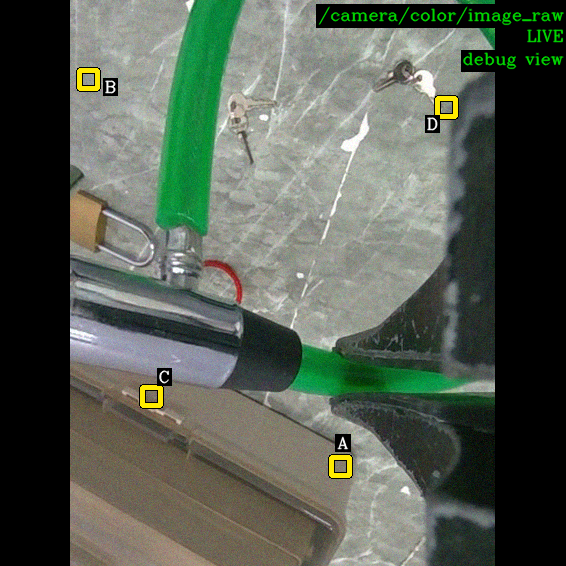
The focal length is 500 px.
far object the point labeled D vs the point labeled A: the point labeled A
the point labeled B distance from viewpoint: 20 inches
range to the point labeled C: 19 inches
